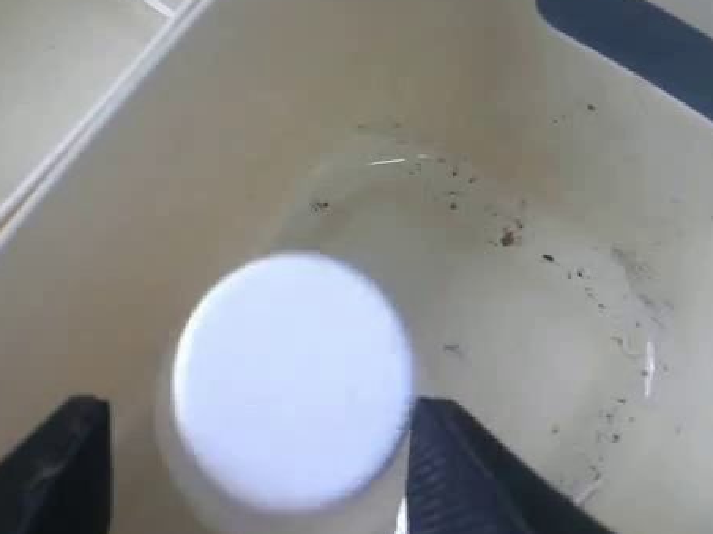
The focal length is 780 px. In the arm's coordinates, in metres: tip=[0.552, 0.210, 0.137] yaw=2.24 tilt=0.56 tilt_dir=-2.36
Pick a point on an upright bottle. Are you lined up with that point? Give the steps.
Upright bottle: pixel (289, 391)
Where the gripper would land: (264, 451)
Offset right in the picture: about 0.004 m
Offset up in the picture: about 0.008 m
Picture right, in the arm's axes = (cos(yaw), sin(yaw)) = (cos(2.24), sin(2.24)) = (-0.620, 0.784)
Picture up, in the arm's axes = (-sin(yaw), cos(yaw)) = (-0.784, -0.620)
Move = offset right * picture right + offset up * picture up = 0.004 * (-0.620, 0.784) + 0.008 * (-0.784, -0.620) = (-0.009, -0.002) m
New position = tip + move = (0.552, 0.210) + (-0.009, -0.002) = (0.543, 0.208) m
Length of the move = sqrt((-0.009)^2 + (-0.002)^2) = 0.009 m
Lined up (within 0.02 m)? 0.009 < 0.02, so yes
